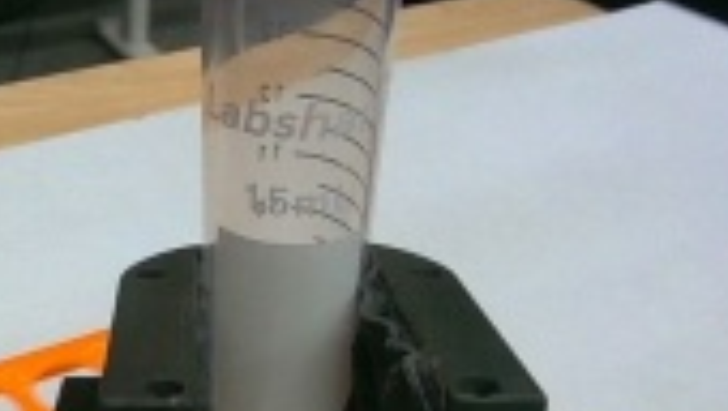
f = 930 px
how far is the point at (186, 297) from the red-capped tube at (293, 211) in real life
1.6 cm

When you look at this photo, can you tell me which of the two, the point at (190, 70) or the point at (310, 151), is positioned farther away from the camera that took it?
the point at (190, 70)

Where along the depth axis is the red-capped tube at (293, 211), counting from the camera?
7.6 cm

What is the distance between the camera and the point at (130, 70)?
52.3 cm

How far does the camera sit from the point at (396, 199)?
41.2 cm

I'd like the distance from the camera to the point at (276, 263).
7.8 cm

